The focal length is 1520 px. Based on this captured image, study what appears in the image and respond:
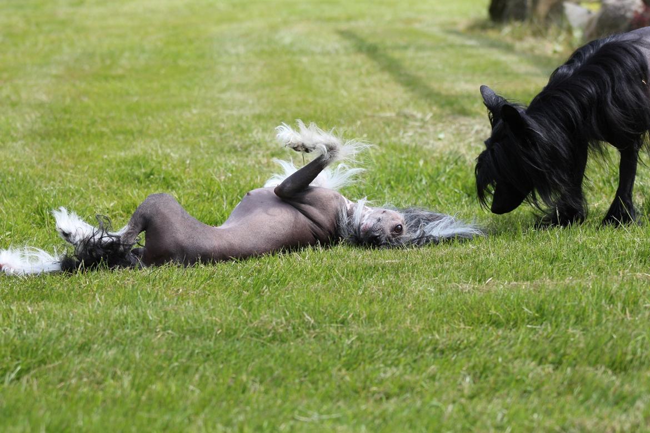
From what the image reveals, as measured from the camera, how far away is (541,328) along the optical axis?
20.8ft

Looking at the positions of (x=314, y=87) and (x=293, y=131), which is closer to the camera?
(x=293, y=131)

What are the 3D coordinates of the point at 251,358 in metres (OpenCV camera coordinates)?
(-0.29, 0.56, 5.99)

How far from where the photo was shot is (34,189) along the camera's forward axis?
1161cm

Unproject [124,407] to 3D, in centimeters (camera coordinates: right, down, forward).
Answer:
(-68, 65, 517)

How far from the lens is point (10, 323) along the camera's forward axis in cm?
648

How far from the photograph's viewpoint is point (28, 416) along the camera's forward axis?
498 centimetres

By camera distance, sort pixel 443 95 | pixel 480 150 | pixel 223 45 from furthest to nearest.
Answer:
pixel 223 45 → pixel 443 95 → pixel 480 150

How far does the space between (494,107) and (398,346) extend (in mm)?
3337

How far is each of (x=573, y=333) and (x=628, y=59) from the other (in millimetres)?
3263

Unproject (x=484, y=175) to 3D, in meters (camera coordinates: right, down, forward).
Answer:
(0.97, -0.25, 9.27)

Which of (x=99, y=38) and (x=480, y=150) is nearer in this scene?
(x=480, y=150)

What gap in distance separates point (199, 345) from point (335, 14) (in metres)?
37.8

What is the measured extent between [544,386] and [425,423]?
641mm

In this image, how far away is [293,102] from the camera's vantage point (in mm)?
19750

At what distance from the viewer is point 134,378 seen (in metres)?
5.58

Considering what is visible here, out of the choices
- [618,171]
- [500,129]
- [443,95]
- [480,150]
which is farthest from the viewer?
[443,95]

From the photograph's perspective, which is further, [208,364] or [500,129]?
[500,129]

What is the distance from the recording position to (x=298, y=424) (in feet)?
16.5

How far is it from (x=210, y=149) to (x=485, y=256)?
6.75m

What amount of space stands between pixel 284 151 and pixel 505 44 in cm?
1791

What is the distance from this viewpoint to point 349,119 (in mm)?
17562

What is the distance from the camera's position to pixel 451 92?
69.3 feet
